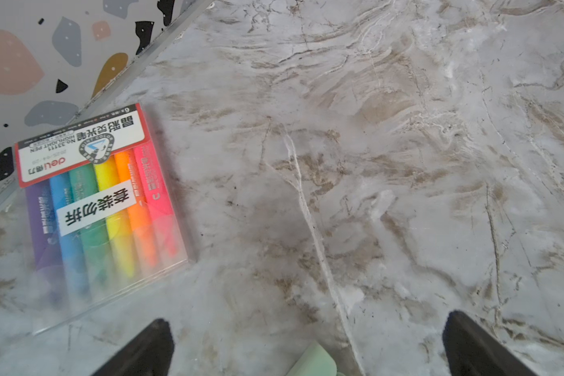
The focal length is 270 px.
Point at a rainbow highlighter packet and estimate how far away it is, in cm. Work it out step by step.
Position in the image: (104, 242)
Edges: (60, 128), (115, 296)
Size in the image = √((115 − 60)² + (296 − 128)²) = 177 px
Real size ≈ 13.3 cm
Depth = focal length × real size ÷ size in the image = 270 × 13.3 ÷ 177 = 20.3 cm
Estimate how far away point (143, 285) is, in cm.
18.3
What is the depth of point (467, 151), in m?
0.245
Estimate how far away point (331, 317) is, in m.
0.189
